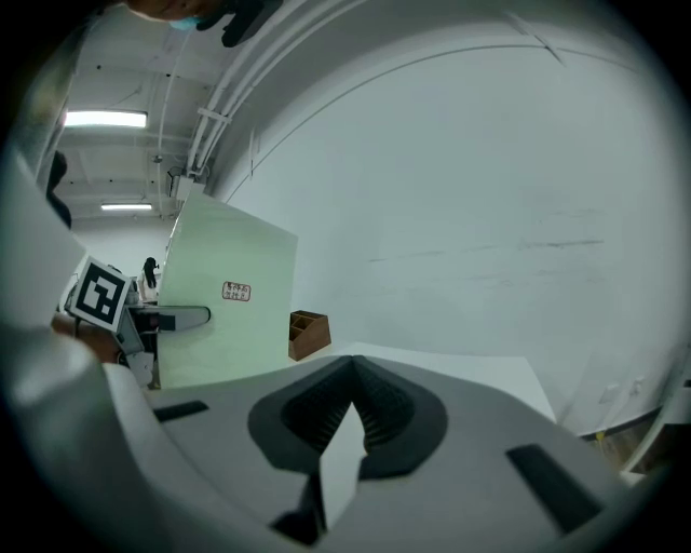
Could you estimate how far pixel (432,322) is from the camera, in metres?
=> Pixel (432,322) sits about 0.614m away.
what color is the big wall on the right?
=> the big wall is white.
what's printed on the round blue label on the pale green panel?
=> the label on the panel isn't round and blue, it's a rectangle with red edging and writing on it.
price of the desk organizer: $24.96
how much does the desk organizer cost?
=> $24.96
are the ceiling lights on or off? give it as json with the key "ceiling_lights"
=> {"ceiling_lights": "on"}
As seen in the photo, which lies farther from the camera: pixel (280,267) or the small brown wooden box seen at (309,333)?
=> That's the small brown wooden box seen at (309,333).
